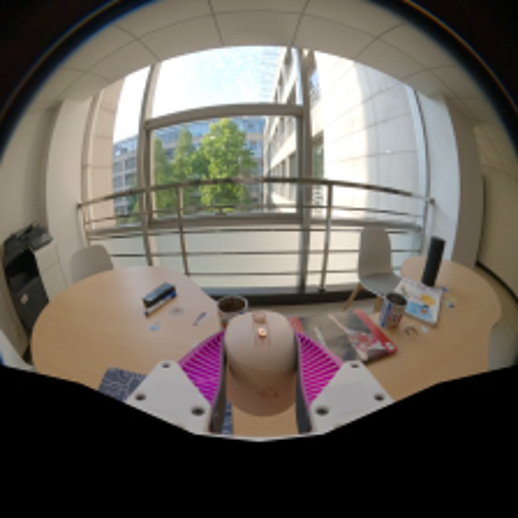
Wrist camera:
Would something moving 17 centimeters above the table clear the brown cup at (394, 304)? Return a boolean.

True

